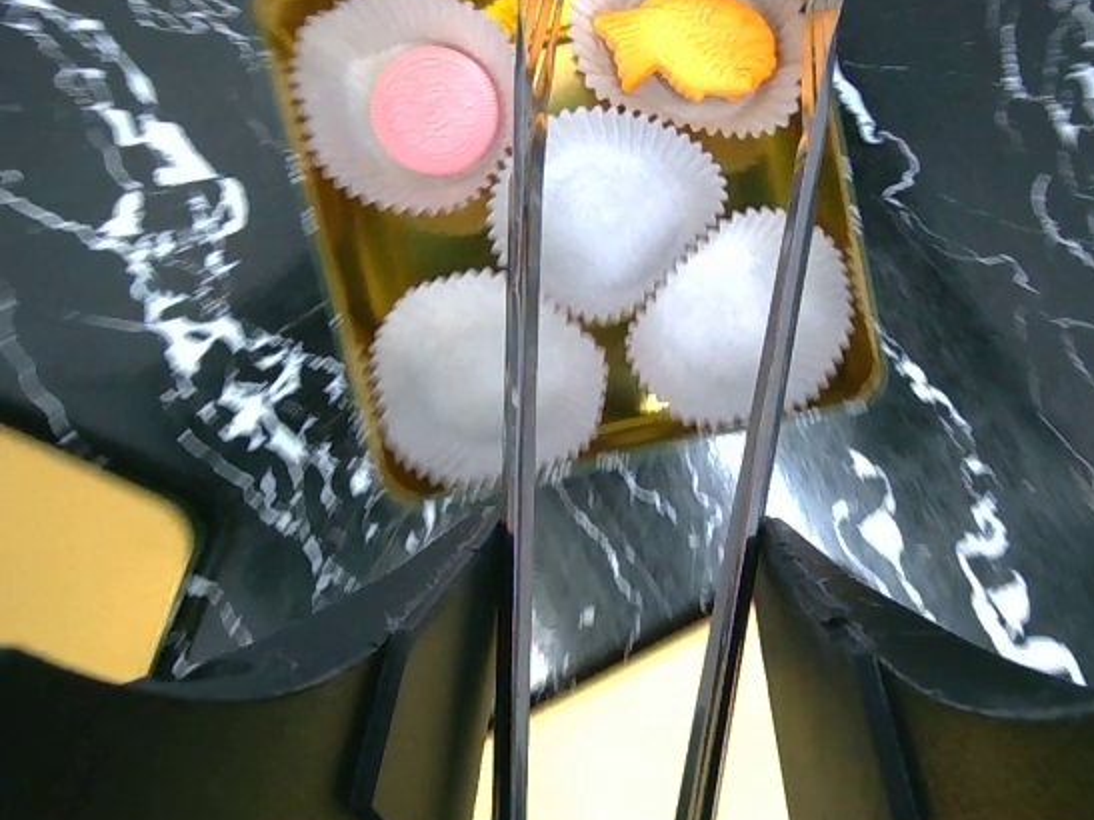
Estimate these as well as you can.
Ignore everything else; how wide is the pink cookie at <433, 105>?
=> 4.5 cm
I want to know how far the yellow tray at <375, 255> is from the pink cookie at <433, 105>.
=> 5.6 cm
